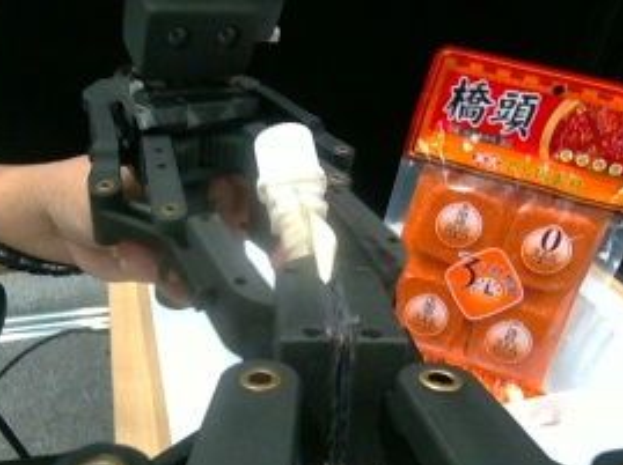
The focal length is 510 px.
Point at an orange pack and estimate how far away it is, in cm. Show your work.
Pixel: (524, 188)
Opposite edges: (391, 198), (620, 257)
Size in pixels = √((620 - 391)² + (257 - 198)²) = 236 px
True size ≈ 18.0 cm
Depth = focal length · true size / size in pixels = 510 · 18.0 / 236 = 38.9 cm
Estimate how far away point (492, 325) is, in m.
0.410
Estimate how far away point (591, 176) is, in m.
0.378
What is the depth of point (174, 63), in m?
0.193
